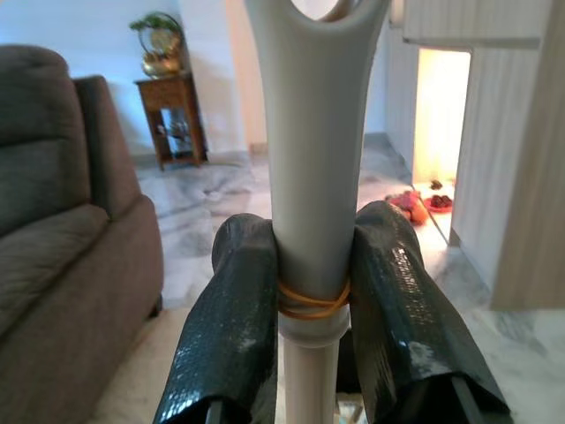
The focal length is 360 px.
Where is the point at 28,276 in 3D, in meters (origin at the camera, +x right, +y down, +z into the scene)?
(-0.599, 0.152, 0.831)

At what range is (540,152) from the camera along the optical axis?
1.06m

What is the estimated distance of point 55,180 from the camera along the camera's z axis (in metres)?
0.91

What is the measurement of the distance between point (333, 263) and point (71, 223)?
38.88 inches

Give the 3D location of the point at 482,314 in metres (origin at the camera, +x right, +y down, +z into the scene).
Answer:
(0.672, 0.357, 1.228)

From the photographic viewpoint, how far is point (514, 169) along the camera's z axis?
1.06 m

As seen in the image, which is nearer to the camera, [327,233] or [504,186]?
[327,233]

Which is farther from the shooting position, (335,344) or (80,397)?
(80,397)

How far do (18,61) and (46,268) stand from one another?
498 millimetres

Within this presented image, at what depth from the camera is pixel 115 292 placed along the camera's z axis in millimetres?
993

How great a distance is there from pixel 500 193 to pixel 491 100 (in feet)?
1.03

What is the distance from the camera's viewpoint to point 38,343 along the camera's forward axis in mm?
841

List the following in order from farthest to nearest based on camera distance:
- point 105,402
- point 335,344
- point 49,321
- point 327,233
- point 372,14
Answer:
point 105,402 → point 49,321 → point 335,344 → point 327,233 → point 372,14

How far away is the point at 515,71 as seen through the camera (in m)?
1.04

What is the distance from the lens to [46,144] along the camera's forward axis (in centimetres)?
89.1

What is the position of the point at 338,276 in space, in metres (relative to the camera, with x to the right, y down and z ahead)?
(0.013, 0.016, 0.088)

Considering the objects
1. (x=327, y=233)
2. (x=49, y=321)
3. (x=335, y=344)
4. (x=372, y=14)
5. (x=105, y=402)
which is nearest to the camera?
(x=372, y=14)

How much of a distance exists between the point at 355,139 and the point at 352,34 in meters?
0.02

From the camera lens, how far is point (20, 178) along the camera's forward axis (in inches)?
34.58

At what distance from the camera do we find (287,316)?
0.302 feet

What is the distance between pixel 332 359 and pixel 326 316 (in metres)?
0.03

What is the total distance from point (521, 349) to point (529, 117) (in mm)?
727

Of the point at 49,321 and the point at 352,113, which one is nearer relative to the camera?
the point at 352,113
